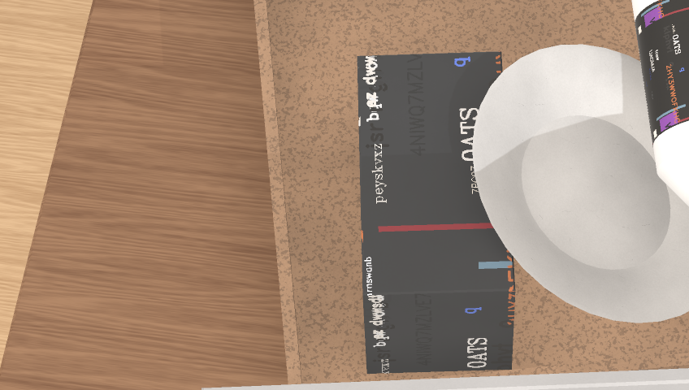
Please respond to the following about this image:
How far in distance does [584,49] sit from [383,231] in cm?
14.0

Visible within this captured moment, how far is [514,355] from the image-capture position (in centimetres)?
125.8

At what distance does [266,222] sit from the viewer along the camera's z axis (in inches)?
51.39

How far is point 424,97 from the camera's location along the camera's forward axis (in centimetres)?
124.4

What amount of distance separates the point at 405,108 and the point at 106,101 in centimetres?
18.2

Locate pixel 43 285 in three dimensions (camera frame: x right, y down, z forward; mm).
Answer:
(-146, 44, 1291)

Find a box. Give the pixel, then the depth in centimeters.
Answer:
(429, 218), 120.9 centimeters

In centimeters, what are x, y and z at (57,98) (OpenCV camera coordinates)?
(-24.6, -8.2, 227.3)

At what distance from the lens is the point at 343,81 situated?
4.405ft

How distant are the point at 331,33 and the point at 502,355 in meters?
0.213

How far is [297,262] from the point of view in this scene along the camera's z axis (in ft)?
4.227

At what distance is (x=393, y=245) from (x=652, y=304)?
123 millimetres

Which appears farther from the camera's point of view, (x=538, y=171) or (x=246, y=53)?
(x=246, y=53)

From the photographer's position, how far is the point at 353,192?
130.8 centimetres

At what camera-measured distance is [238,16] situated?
1371mm

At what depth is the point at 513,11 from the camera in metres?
1.362

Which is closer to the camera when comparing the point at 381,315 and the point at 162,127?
the point at 381,315
